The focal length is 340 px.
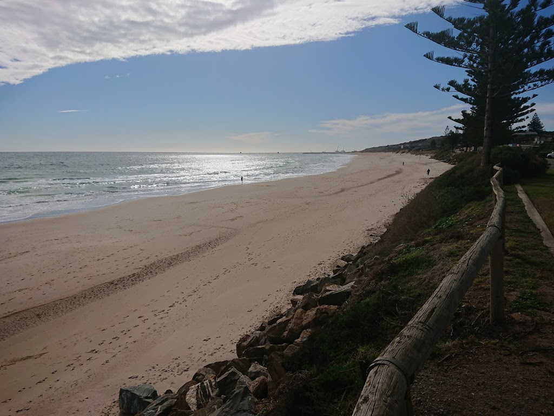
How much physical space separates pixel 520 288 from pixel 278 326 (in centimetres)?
332

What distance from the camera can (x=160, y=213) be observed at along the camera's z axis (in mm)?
18062

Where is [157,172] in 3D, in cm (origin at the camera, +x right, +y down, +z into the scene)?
(-1785, -530, 5153)

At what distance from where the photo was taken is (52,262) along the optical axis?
10.9 meters

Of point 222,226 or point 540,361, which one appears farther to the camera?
point 222,226

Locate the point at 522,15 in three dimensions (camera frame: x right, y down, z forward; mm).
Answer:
(8928, -6979, 12531)

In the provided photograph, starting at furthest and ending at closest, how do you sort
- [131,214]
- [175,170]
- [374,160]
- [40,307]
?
[374,160]
[175,170]
[131,214]
[40,307]

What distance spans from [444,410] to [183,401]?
2.93 meters

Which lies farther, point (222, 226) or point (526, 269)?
point (222, 226)

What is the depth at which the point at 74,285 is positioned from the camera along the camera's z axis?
9234 mm

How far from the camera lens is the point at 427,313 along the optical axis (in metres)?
2.03

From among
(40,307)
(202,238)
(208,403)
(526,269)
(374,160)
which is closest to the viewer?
(208,403)

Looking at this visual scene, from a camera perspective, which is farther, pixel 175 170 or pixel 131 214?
pixel 175 170

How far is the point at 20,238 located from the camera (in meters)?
13.4

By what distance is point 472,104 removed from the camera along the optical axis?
17.3m

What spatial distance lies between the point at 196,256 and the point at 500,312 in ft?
29.9

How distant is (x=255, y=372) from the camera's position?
431 centimetres

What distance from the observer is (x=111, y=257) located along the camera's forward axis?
11367 mm

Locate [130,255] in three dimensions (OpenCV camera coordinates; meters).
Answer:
(-4.91, 1.58, 11.50)

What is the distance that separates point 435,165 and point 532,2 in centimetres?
3505

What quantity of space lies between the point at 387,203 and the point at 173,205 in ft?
40.4

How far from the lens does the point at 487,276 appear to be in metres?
4.70

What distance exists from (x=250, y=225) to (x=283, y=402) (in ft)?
40.1
